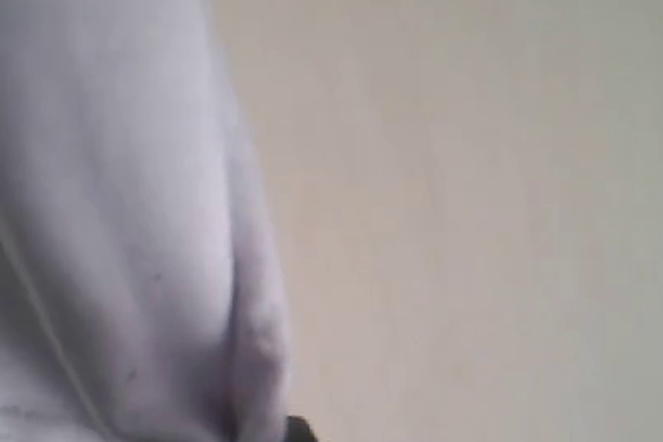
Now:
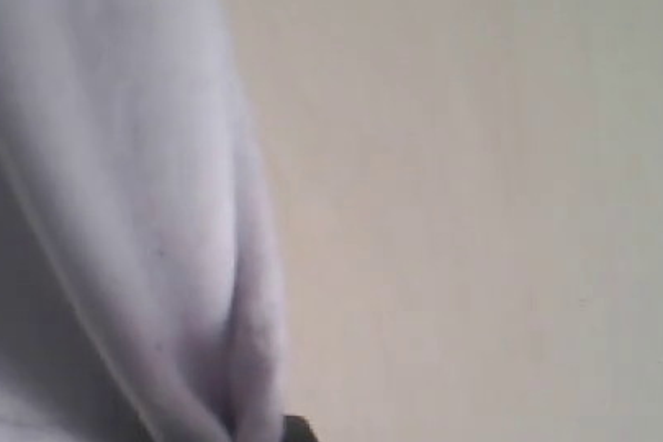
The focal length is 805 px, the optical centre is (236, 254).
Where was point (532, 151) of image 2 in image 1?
[456, 216]
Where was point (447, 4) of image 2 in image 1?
[378, 95]
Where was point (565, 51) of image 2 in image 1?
[482, 133]
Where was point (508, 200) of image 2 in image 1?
[436, 257]
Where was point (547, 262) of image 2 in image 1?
[474, 311]
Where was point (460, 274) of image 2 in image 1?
[396, 318]
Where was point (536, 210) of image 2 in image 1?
[461, 266]
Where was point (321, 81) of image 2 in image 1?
[274, 156]
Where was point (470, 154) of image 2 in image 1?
[401, 217]
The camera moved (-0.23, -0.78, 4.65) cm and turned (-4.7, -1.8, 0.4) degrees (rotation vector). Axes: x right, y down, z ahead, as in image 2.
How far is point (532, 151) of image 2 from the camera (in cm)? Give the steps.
Same point in image 1: (456, 216)
Lens distortion: small
Corrected for the turn = (456, 216) rotated by (4.7, 1.8, -0.4) degrees = (485, 147)
Shift in x = 485 − 532 = -47 px
Pixels from centre = 485 − 236 = 249 px
Depth = (focal length × move right − pixels from centre × move ahead) ÷ shift = (805 × (-0.23) − 249 × 4.65) ÷ (-47) = (-185.15 − 1157.85) ÷ (-47) = -1343 ÷ (-47) = 28.6 cm
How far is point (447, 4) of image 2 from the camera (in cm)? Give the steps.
Same point in image 1: (378, 95)
Lens distortion: small
Corrected for the turn = (378, 95) rotated by (4.7, 1.8, -0.4) degrees = (406, 23)
Shift in x = 406 − 447 = -41 px
Pixels from centre = 406 − 236 = 170 px
Depth = (focal length × move right − pixels from centre × move ahead) ÷ shift = (805 × (-0.23) − 170 × 4.65) ÷ (-41) = (-185.15 − 790.5) ÷ (-41) = -975.65 ÷ (-41) = 23.8 cm
